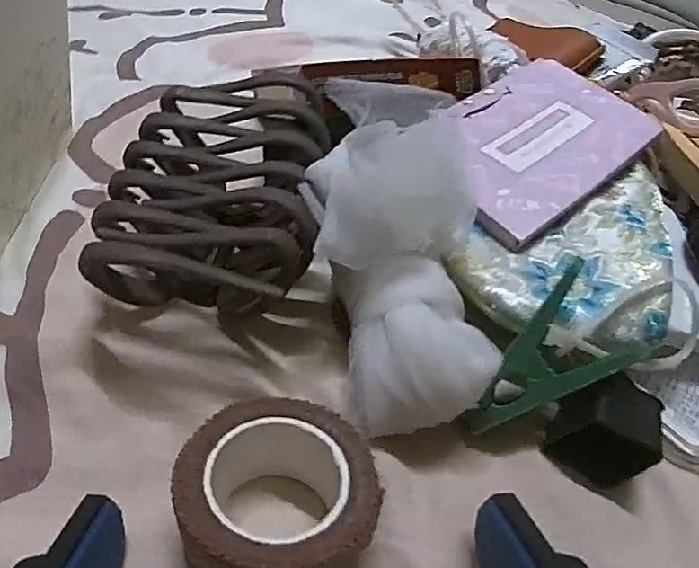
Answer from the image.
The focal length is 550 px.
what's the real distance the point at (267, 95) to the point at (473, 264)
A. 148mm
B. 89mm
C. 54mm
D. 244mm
B.

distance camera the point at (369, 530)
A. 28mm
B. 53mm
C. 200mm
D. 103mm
D.

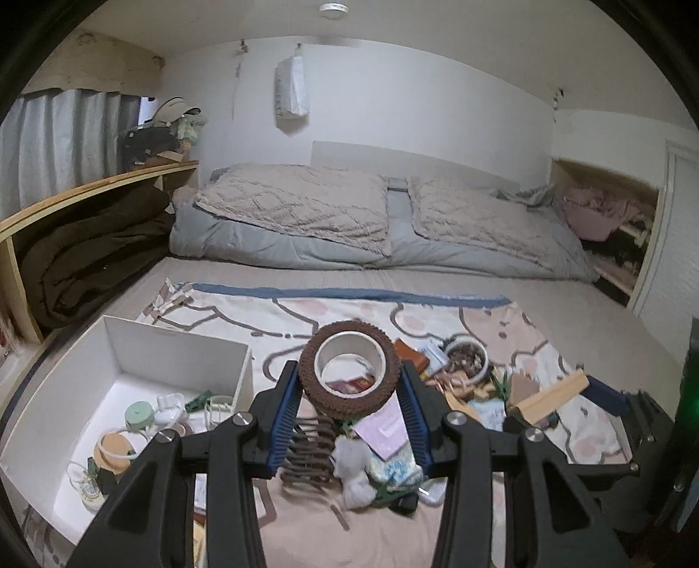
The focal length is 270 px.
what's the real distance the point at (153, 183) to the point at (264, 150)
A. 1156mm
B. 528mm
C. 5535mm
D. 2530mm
B.

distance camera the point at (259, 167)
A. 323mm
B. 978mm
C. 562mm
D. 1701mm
B.

